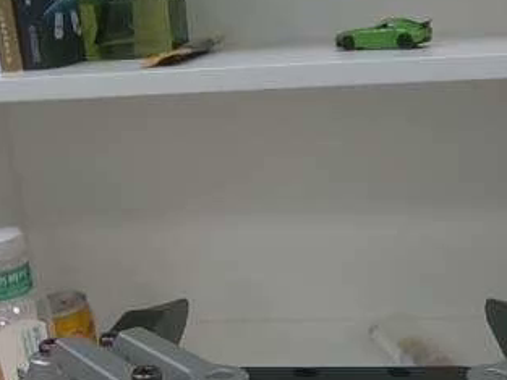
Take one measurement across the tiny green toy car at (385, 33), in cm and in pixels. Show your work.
Physical size ≈ 7.8 cm
Endpoints: (337, 36), (431, 31)
Size in the image = √((431 − 337)² + (36 − 31)²) = 94 px
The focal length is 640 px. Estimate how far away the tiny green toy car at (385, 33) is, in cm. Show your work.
Distance = focal length × physical size / size in the image = 640 × 7.8 / 94 = 53.1 cm
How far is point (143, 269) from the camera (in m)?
0.794
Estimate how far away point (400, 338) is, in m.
0.720
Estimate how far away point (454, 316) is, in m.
0.776
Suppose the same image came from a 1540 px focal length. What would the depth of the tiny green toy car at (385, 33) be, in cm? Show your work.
Distance = focal length × physical size / size in the image = 1540 × 7.8 / 94 = 127.8 cm
